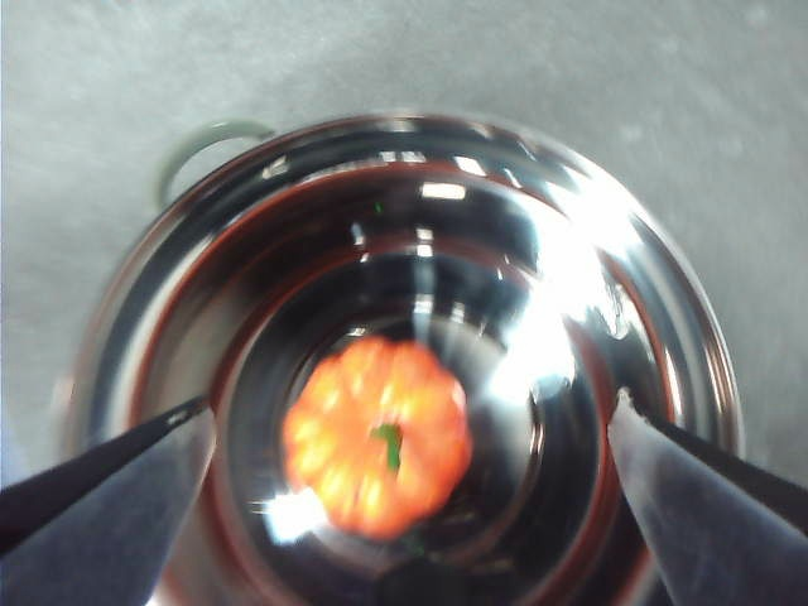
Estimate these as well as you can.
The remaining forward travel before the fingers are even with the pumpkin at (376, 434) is 73 millimetres.
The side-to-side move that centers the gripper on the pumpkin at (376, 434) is 14 millimetres left.
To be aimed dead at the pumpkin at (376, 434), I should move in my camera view down.
